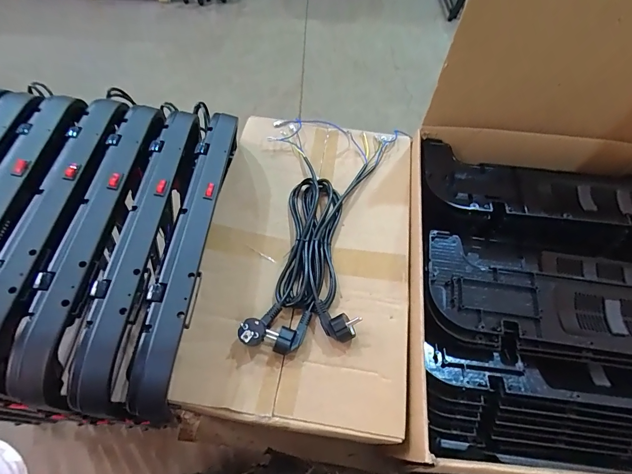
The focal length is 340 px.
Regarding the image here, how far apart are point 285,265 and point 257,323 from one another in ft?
0.36

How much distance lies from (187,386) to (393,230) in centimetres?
39.0

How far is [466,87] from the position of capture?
24.27 inches

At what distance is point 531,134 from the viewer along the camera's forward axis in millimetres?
688

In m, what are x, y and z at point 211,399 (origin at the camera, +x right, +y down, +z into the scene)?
(-0.135, 0.210, 0.446)

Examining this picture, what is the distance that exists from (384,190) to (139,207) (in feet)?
1.31

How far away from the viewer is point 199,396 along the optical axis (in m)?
0.45

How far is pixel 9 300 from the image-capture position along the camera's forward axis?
1.331ft

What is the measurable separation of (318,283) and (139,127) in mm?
386

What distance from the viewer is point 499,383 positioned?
0.53 meters

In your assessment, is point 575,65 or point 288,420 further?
point 575,65

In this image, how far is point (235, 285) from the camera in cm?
54.0

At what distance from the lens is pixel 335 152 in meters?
0.68

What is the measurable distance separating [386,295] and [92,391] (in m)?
0.40

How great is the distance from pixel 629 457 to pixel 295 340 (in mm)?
551

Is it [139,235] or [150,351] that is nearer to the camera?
[150,351]

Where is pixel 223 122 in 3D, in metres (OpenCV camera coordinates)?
(-0.152, -0.187, 0.566)

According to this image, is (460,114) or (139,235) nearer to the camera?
(139,235)

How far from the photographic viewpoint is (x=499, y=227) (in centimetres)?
63.3

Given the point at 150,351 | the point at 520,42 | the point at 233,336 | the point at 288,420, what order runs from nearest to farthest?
the point at 150,351
the point at 288,420
the point at 233,336
the point at 520,42

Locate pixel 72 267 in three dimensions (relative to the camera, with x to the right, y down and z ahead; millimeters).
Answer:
(-298, 38, 424)

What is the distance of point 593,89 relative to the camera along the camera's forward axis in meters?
0.60

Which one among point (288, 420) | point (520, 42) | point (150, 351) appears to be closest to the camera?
point (150, 351)
